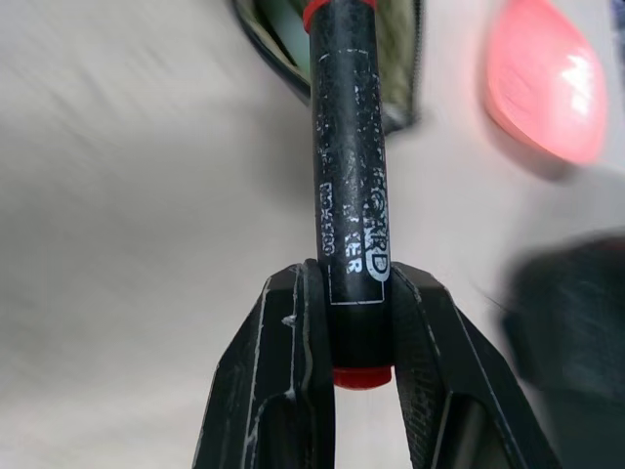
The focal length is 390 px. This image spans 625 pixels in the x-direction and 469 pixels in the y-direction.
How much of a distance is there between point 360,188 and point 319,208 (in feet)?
0.037

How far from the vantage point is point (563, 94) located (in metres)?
0.375

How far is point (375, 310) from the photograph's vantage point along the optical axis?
3.43 inches

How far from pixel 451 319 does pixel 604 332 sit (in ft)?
0.815

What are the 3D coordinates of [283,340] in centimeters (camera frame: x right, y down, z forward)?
(-0.4, 1.8, 6.4)

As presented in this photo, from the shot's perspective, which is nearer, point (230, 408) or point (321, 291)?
point (230, 408)

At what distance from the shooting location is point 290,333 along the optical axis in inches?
2.55

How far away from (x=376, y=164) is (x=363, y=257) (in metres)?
0.024

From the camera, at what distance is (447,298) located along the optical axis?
74 millimetres

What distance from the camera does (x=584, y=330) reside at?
0.257 m

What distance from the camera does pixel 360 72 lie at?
9.9 centimetres

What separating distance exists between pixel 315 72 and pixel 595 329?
26.1 centimetres

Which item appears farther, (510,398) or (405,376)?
(405,376)

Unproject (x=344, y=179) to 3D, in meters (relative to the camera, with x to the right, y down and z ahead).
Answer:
(0.009, -0.013, 0.093)

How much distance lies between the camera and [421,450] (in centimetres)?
6.9

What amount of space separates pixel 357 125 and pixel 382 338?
0.169ft

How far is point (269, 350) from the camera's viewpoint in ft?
0.204

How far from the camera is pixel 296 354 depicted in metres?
0.061

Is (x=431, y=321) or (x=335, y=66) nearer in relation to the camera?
(x=431, y=321)

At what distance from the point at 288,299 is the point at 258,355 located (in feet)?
0.050

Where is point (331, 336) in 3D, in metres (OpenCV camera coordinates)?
(0.005, 0.023, 0.087)
